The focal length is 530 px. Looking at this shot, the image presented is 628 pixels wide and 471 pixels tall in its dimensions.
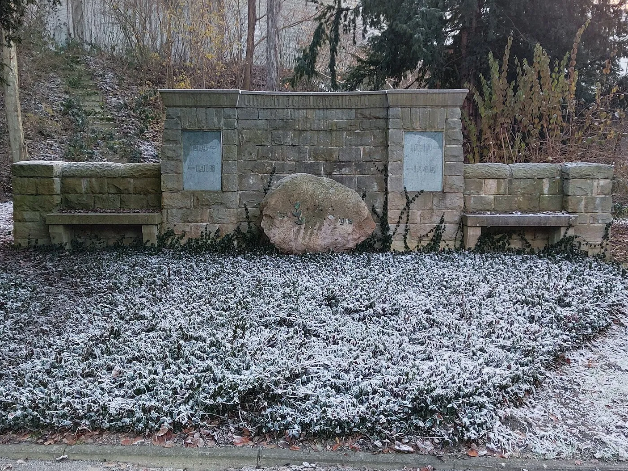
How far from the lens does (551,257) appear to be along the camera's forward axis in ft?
21.1

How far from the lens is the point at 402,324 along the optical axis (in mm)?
4157

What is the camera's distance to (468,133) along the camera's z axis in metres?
9.79

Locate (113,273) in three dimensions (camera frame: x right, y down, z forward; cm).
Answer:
(-203, 39, 530)

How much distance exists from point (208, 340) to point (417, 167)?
3.78 meters

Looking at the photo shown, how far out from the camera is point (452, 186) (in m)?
6.56

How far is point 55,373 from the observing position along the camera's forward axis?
334 cm

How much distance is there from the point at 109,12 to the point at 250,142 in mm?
11553

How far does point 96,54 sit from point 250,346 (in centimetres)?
1444

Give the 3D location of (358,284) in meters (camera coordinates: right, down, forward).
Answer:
(0.42, 0.47, 5.05)

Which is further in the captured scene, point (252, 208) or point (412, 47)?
point (412, 47)

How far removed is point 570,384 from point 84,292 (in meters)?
4.06

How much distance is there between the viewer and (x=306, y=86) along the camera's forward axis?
14787 millimetres

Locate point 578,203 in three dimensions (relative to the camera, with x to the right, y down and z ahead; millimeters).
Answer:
(3268, -402, 6604)

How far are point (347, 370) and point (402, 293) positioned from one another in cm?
158

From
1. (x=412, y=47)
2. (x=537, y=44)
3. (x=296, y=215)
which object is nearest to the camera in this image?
(x=296, y=215)

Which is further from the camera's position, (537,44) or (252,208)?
(537,44)

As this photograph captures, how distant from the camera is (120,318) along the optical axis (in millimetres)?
4226

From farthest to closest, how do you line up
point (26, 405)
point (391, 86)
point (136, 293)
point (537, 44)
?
1. point (391, 86)
2. point (537, 44)
3. point (136, 293)
4. point (26, 405)

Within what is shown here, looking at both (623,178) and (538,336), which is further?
(623,178)

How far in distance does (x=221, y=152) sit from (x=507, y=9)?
680 centimetres

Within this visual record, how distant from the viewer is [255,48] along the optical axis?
51.9 feet

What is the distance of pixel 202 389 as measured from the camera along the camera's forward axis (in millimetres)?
3140
